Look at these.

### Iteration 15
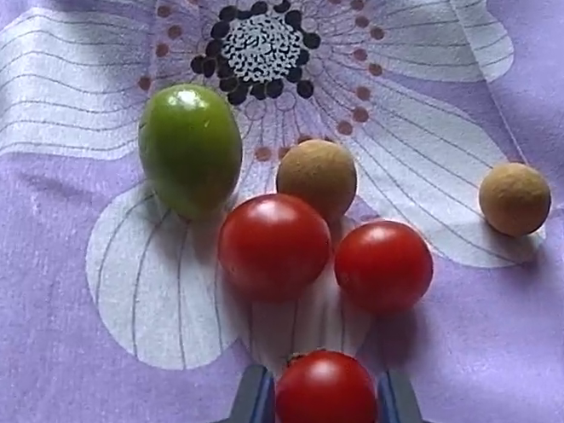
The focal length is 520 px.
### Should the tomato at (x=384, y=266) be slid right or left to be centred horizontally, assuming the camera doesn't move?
Left


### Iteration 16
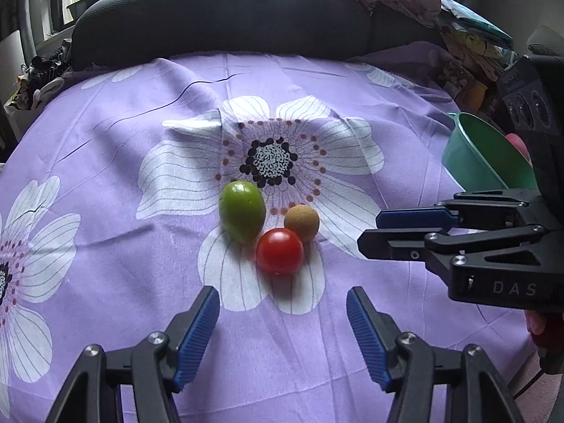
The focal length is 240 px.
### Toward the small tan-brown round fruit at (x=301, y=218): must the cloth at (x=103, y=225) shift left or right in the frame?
Right

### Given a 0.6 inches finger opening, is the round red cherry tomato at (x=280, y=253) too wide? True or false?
True

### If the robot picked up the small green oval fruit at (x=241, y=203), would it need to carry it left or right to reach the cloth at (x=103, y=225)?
Left

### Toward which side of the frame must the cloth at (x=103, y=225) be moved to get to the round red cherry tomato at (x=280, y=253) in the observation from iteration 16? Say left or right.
Right

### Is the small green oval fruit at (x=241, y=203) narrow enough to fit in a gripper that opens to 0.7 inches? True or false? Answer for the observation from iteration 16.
False

